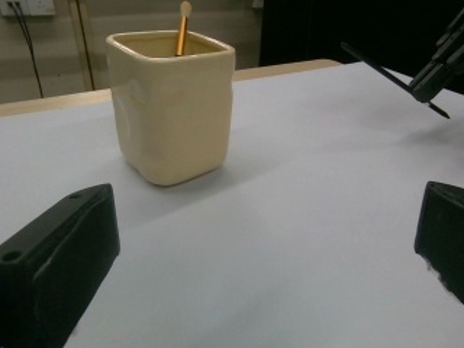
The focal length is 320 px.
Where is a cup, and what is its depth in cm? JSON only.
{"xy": [171, 90], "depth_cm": 22.0}
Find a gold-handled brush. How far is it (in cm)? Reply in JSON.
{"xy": [181, 35], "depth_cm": 27.7}
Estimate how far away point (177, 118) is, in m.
0.235
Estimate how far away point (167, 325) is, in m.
0.176
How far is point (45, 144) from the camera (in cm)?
31.5
